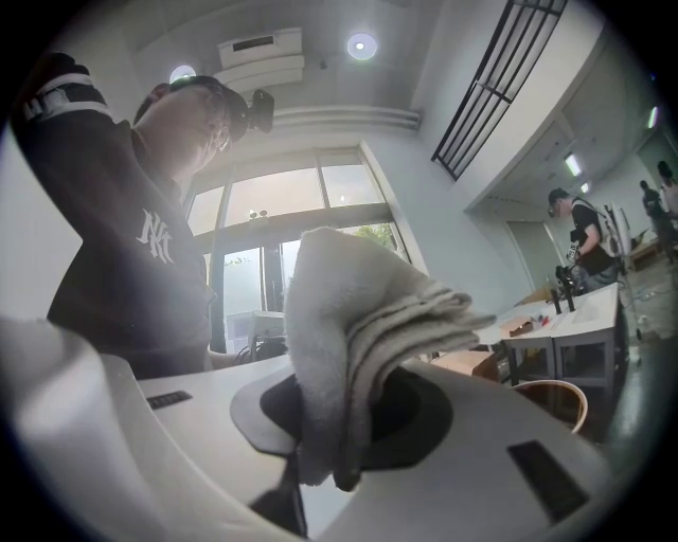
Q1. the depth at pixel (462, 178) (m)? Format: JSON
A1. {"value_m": 1.967}

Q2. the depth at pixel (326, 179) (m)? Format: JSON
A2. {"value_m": 2.510}

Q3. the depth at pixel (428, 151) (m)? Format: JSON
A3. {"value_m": 2.691}

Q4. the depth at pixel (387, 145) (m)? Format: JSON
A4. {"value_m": 2.604}

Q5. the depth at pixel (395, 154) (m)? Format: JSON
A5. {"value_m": 2.515}

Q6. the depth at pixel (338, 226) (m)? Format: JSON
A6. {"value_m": 2.193}

